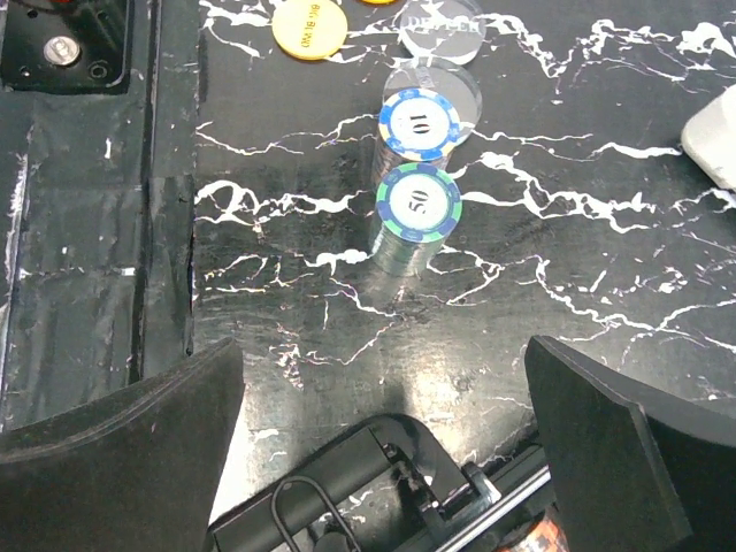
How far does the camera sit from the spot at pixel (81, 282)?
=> Somewhere near 28.1 centimeters.
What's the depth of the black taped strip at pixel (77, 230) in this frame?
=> The black taped strip at pixel (77, 230) sits about 28.9 centimeters away.
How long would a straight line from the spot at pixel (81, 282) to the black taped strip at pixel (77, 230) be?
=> My estimate is 3.1 centimeters.
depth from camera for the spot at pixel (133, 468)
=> I'd say 8.6 centimeters.
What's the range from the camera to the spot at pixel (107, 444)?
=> That's 7.9 centimeters.
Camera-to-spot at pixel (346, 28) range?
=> Roughly 33.0 centimeters.
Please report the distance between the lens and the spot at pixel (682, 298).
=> It's roughly 29.7 centimeters from the lens.
